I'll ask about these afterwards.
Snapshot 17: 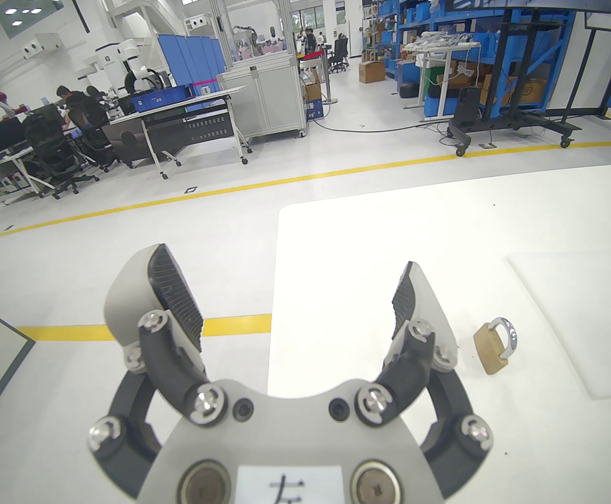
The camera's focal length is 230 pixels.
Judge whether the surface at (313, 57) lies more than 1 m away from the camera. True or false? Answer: true
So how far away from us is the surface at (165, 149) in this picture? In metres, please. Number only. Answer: 2.51
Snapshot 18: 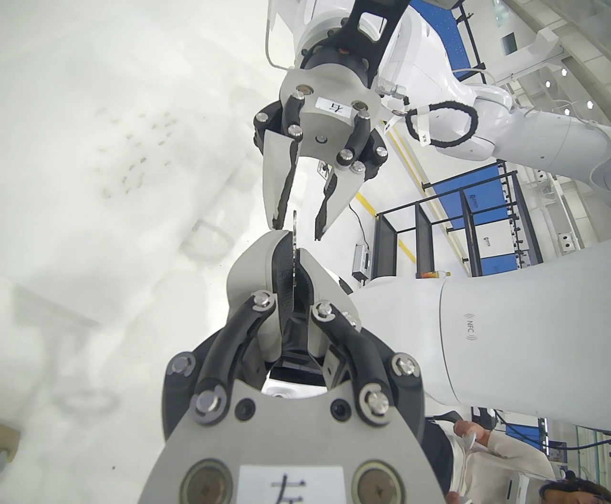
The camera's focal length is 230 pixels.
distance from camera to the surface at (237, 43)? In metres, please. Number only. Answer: 0.35
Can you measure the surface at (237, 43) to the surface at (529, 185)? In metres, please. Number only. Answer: 5.61
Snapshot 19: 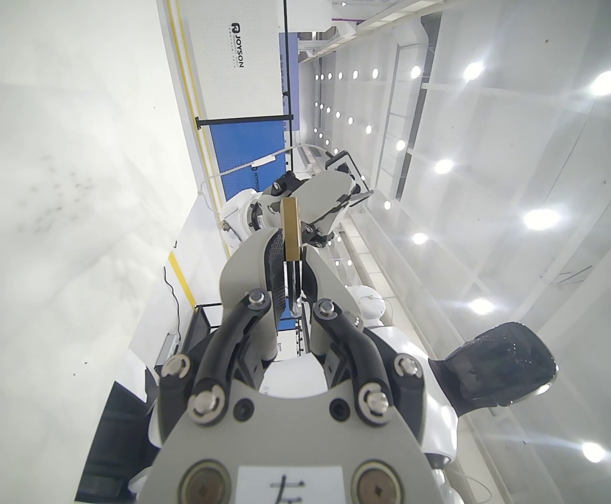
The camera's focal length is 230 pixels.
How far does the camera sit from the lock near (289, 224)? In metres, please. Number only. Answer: 0.12
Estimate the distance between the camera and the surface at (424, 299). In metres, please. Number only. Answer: 5.71
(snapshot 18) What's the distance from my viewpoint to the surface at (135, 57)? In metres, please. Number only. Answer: 0.23
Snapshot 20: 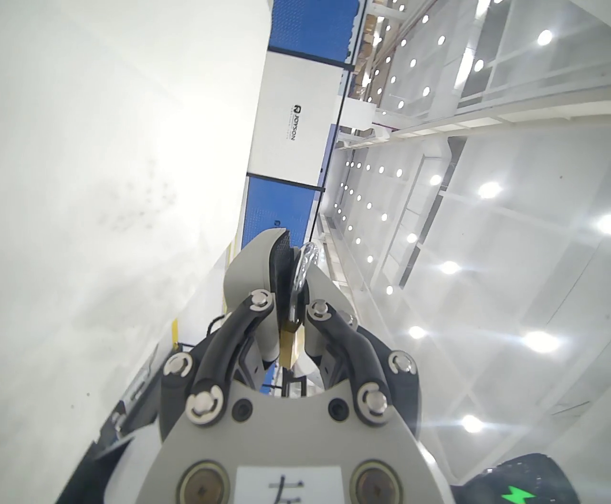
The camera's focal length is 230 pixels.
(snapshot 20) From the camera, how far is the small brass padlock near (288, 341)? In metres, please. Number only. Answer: 0.12
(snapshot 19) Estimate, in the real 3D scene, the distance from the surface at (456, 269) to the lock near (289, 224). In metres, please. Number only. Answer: 6.15
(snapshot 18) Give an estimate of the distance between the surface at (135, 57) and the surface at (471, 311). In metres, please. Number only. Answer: 0.54
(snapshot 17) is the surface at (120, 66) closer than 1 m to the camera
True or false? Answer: false
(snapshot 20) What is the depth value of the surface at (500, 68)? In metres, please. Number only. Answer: 4.19
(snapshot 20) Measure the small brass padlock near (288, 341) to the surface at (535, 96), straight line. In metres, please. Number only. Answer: 6.14
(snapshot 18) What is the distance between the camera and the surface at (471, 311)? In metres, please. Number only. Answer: 0.34
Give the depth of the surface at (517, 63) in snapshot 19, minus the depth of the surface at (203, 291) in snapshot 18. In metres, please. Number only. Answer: 3.17
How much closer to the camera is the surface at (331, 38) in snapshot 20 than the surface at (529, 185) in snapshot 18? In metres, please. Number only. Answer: 1.54
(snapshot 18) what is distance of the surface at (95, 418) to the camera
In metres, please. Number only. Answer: 0.16
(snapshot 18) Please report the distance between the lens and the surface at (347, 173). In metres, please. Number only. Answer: 0.14
